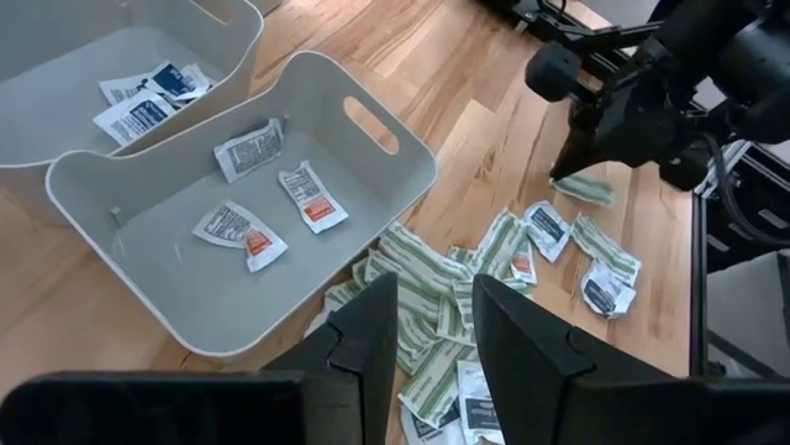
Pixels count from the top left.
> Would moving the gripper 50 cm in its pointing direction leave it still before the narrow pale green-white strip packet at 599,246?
No
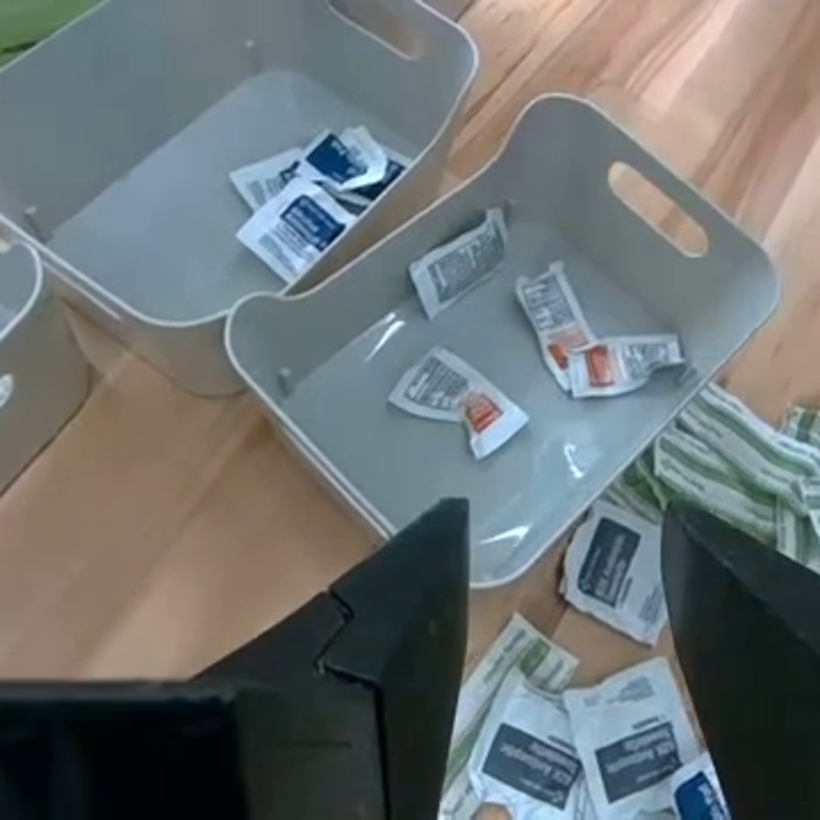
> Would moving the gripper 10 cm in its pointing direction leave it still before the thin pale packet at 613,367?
Yes
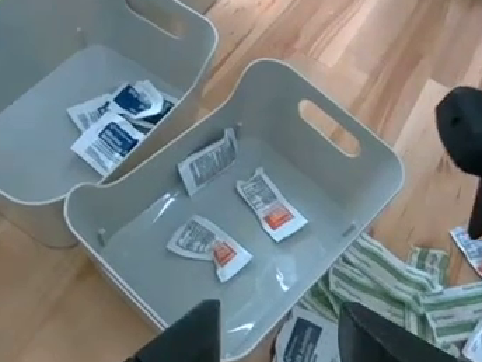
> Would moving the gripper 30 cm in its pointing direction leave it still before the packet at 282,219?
No
